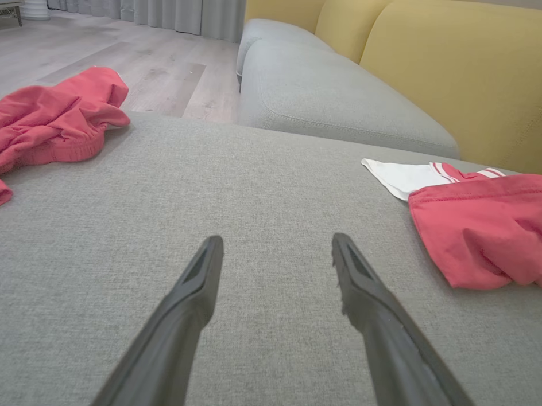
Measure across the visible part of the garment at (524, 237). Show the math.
True size: about 9.3 cm
Edge pixels: (519, 283), (533, 174)
Size in the image = sqrt((533 - 519)^2 + (283 - 174)^2) = 110 px
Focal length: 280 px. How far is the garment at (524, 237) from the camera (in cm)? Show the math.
Depth = focal length * true size / size in the image = 280 * 9.3 / 110 = 23.7 cm
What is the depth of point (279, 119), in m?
0.640
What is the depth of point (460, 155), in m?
0.786
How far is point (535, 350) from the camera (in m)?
0.205
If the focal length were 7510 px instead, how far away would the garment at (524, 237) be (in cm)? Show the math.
Depth = focal length * true size / size in the image = 7510 * 9.3 / 110 = 634.9 cm
